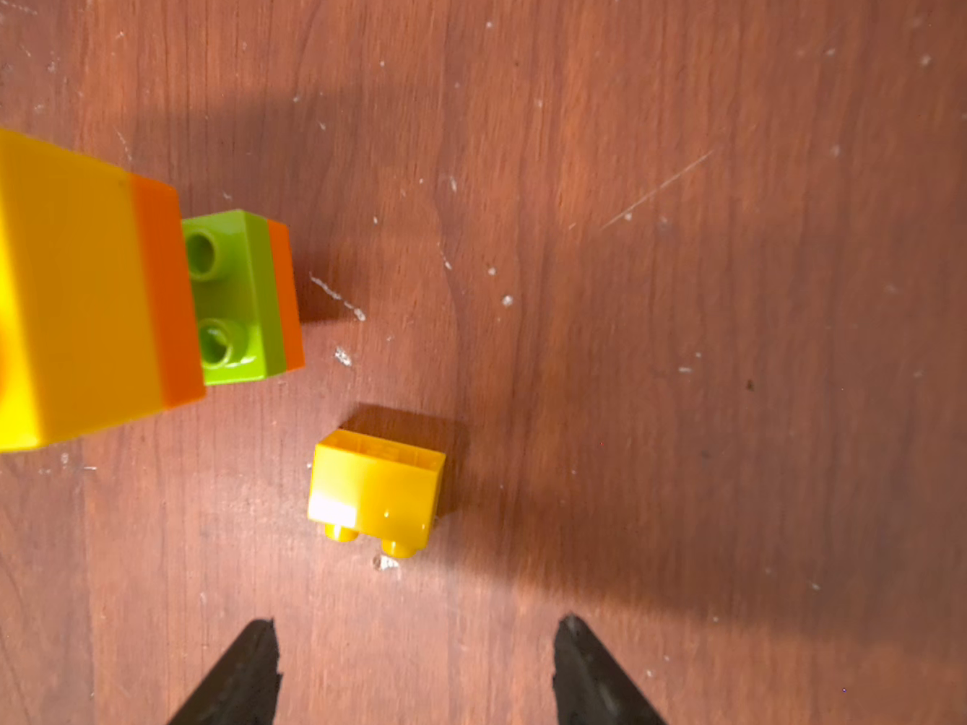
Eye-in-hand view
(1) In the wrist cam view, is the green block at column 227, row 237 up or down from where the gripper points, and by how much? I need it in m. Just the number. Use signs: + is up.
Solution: 0.068
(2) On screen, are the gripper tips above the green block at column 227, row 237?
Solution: Nope.
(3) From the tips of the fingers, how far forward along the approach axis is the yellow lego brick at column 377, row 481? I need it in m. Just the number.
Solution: 0.031
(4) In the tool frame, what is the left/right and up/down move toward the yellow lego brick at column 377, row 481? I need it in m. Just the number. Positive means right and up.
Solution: [-0.011, 0.014]
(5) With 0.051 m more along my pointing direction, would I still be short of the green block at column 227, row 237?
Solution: Nope.
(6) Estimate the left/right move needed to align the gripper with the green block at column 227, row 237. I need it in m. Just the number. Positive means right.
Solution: -0.037
